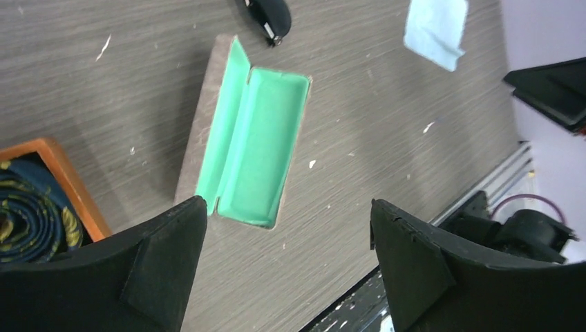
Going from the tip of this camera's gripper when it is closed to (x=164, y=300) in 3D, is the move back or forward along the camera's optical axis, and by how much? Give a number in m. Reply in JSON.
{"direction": "back", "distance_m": 0.050}

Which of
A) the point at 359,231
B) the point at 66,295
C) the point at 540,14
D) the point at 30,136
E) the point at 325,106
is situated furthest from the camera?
the point at 540,14

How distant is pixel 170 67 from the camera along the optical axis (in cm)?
28.1

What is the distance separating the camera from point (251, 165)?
30.0 centimetres

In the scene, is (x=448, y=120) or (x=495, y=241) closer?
(x=495, y=241)

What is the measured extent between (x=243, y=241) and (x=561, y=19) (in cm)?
65.7

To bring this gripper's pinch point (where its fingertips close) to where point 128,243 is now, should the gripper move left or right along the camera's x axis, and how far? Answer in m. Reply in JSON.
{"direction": "left", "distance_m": 0.045}

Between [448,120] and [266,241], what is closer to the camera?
[266,241]

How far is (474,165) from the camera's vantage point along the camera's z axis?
0.562 meters

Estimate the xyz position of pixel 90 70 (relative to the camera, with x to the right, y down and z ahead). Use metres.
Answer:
(-0.171, -0.082, 0.250)

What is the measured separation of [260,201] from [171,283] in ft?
0.628

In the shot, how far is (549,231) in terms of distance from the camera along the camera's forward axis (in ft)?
1.372

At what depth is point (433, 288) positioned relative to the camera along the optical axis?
0.083m

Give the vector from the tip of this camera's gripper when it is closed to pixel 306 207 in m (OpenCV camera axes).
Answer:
(0.019, 0.032, 0.223)

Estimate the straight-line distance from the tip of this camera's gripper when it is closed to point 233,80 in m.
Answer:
0.159

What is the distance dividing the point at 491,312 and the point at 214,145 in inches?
9.09

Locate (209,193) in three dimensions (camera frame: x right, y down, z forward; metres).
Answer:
(-0.077, 0.023, 0.274)

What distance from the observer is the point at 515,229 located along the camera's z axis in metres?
0.430

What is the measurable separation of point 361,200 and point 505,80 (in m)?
0.217

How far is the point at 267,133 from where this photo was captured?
0.979 ft

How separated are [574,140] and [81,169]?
0.829 m

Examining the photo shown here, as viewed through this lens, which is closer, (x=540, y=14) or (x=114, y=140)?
(x=114, y=140)

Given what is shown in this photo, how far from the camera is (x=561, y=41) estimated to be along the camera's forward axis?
53.3 centimetres

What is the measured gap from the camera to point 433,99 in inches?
19.08

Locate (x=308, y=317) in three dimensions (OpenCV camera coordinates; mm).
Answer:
(20, 194, 387)

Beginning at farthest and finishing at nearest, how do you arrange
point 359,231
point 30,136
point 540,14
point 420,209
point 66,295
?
point 540,14
point 420,209
point 359,231
point 30,136
point 66,295

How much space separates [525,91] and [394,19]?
0.678 feet
